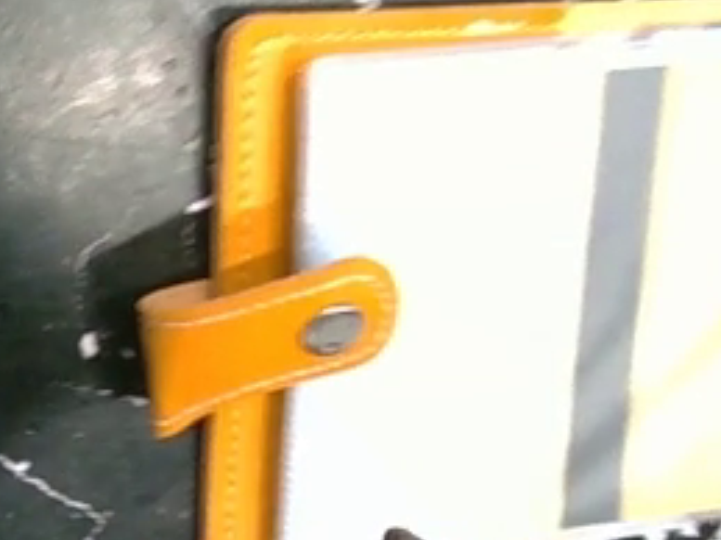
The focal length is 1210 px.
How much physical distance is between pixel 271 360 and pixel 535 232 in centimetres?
5.4

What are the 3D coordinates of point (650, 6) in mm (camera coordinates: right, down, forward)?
(46, -42, 212)

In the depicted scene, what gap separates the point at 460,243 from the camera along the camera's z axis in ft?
0.658

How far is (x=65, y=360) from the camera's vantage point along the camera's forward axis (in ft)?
0.596

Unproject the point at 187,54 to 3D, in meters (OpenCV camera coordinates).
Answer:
(-0.025, -0.031, 0.177)

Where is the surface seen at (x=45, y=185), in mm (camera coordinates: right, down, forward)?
(-45, -12, 171)

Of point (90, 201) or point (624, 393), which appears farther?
point (624, 393)

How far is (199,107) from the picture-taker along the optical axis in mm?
180

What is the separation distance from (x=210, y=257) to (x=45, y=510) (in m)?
0.049

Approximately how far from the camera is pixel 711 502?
24.6cm

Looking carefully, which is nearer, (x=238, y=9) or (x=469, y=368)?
(x=238, y=9)

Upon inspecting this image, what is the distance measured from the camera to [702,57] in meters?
0.214

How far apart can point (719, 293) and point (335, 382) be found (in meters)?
0.077

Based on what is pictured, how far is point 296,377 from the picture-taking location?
0.600 ft

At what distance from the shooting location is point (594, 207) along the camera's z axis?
0.695 ft

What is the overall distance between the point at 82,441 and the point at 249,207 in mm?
46

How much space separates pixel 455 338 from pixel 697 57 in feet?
0.199

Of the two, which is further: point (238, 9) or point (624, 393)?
point (624, 393)

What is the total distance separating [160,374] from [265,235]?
27 mm

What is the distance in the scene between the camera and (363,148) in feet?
0.611

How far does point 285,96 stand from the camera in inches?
7.12
